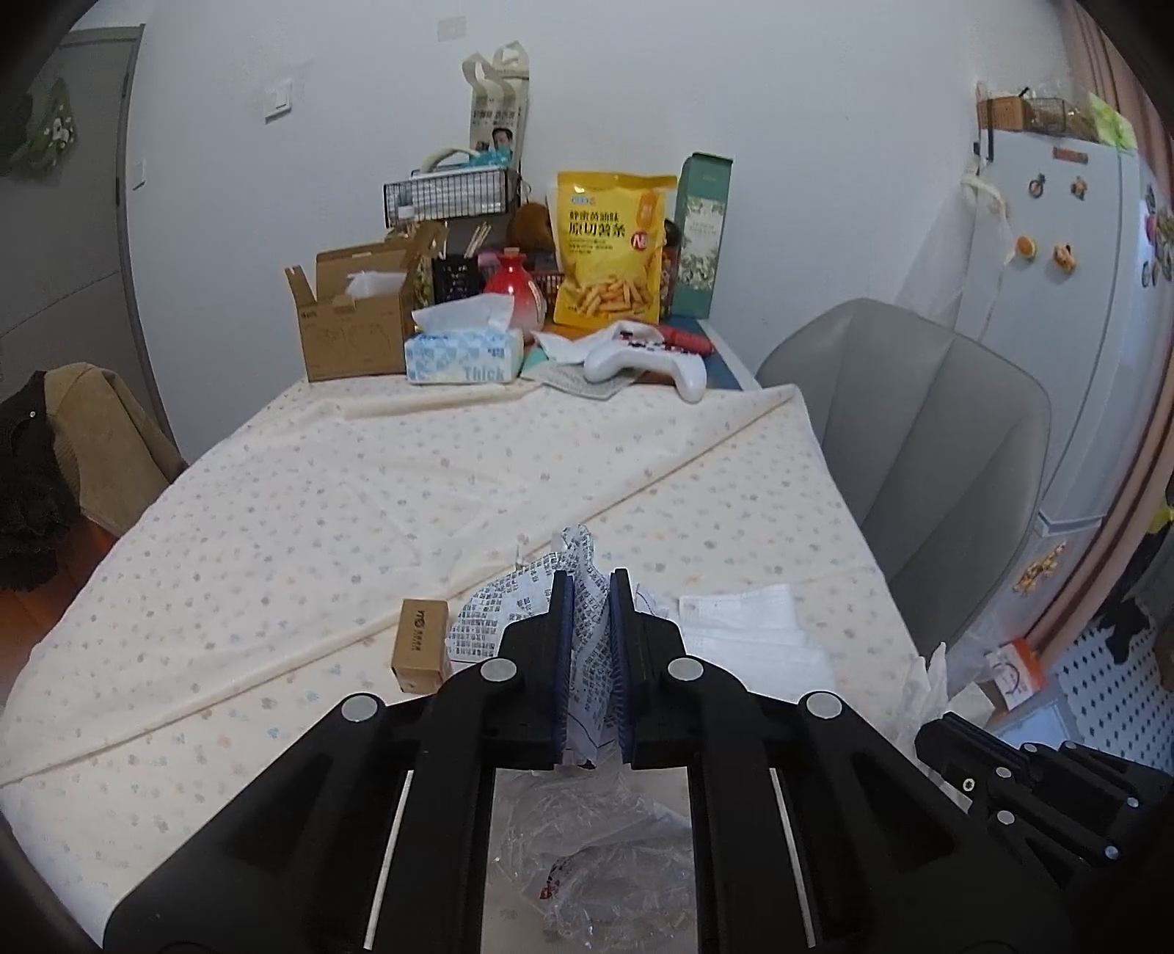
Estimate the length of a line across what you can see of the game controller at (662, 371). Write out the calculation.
Physical size ≈ 15.0 cm
Endpoints: (588, 356), (706, 380)
Apparent size = √((706 − 588)² + (380 − 356)²) = 120 px
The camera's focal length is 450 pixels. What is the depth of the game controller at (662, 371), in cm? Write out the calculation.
Depth = focal length × physical size ÷ apparent size = 450 × 15.0 ÷ 120 = 56.2 cm
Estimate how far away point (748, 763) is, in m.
0.051
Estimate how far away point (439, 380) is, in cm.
52.7
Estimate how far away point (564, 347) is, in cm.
61.3
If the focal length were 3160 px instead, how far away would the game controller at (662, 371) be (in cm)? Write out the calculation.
Depth = focal length × physical size ÷ apparent size = 3160 × 15.0 ÷ 120 = 395.0 cm
